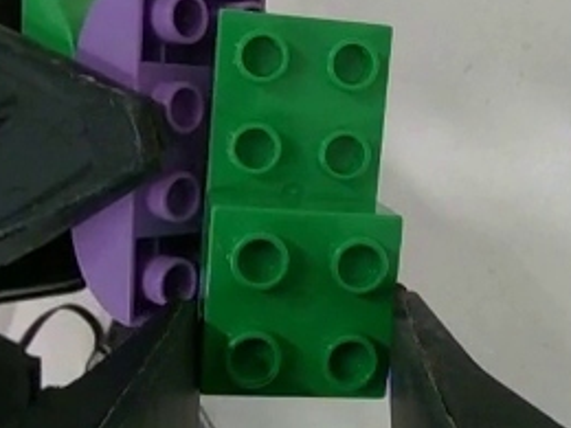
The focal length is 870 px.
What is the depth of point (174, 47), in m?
0.158
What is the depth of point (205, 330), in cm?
14.0
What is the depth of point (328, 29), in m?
0.149
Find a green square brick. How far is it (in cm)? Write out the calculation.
Position in the image: (301, 84)
Opposite edges: (289, 205), (306, 19)
Size in the image = sqrt((306 - 289)**2 + (205 - 19)**2) = 187 px
Actual size ~ 3.2 cm
Depth = focal length * actual size / size in the image = 870 * 3.2 / 187 = 14.9 cm
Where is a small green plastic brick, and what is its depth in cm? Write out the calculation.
Position in the image: (301, 282)
Opposite edges: (298, 397), (304, 210)
Size in the image = sqrt((304 - 298)**2 + (397 - 210)**2) = 187 px
Actual size ~ 3.0 cm
Depth = focal length * actual size / size in the image = 870 * 3.0 / 187 = 14.0 cm
